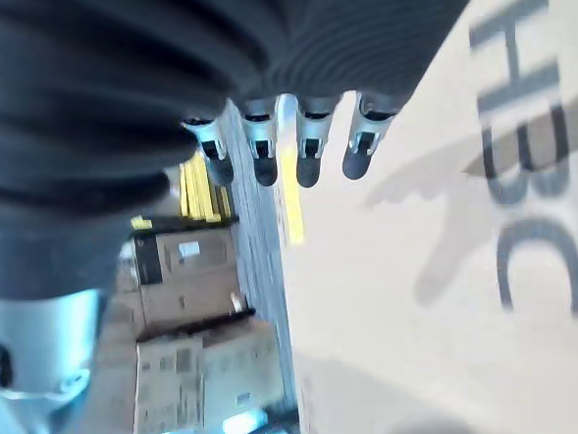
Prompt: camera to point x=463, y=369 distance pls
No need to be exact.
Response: 10 in.

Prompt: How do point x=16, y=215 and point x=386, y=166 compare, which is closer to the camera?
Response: I'd say point x=16, y=215.

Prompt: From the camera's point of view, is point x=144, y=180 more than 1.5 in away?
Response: yes

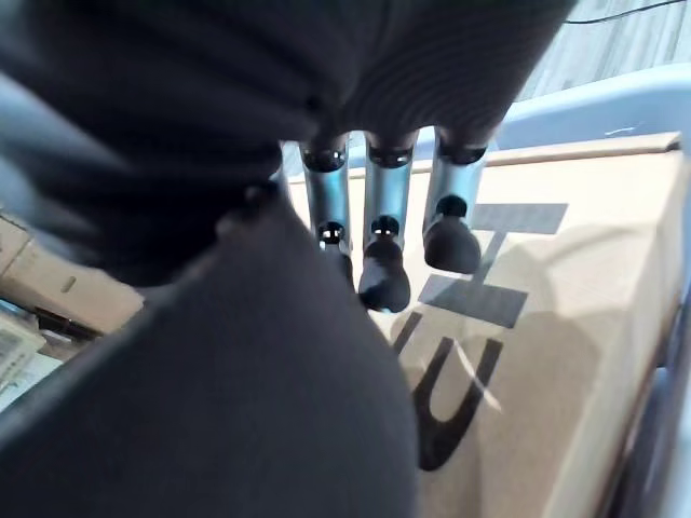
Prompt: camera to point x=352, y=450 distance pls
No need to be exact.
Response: 3 in.

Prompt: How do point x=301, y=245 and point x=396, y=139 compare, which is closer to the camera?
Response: I'd say point x=301, y=245.

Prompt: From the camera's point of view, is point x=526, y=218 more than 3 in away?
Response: yes

